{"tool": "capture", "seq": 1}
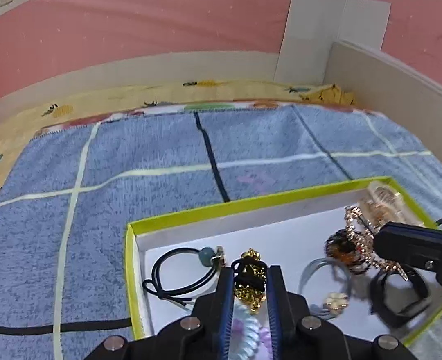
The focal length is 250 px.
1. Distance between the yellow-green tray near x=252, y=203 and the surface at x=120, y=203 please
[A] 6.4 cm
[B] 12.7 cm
B
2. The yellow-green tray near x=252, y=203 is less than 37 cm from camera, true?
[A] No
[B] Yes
B
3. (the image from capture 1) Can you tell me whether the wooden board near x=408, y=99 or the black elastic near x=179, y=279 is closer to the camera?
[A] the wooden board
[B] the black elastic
B
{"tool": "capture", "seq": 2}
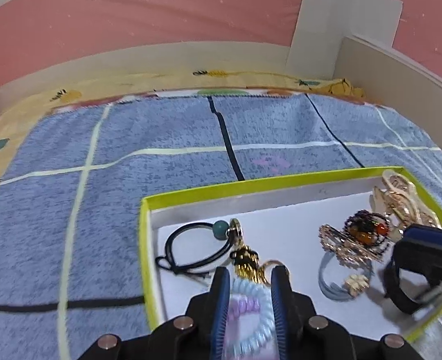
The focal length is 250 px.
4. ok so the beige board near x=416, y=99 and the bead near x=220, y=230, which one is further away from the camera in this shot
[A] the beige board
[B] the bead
A
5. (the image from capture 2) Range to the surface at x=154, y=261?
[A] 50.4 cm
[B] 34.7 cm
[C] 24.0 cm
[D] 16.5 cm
D
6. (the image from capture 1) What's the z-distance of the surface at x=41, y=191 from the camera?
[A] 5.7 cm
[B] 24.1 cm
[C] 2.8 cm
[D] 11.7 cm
B
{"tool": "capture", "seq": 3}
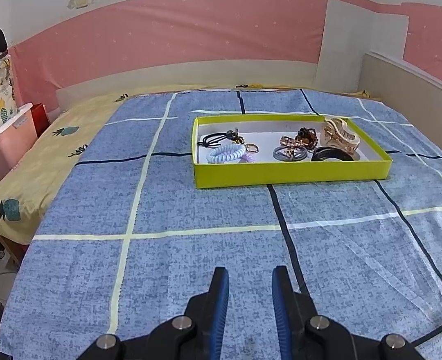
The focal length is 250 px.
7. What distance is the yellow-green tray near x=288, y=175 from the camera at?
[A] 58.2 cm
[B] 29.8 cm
B
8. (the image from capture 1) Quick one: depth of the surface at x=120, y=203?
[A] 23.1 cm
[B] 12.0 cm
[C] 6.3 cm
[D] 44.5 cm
A
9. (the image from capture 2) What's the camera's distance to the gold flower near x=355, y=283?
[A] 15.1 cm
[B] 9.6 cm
A
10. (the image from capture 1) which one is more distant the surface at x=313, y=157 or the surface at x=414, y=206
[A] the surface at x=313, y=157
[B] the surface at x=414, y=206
A
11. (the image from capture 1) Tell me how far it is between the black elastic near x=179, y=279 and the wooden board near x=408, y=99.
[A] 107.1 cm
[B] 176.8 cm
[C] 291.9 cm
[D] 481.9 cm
A
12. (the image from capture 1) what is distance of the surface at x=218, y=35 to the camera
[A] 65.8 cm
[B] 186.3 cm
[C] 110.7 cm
C
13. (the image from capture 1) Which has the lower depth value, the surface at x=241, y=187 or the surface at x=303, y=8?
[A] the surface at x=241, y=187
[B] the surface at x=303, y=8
A
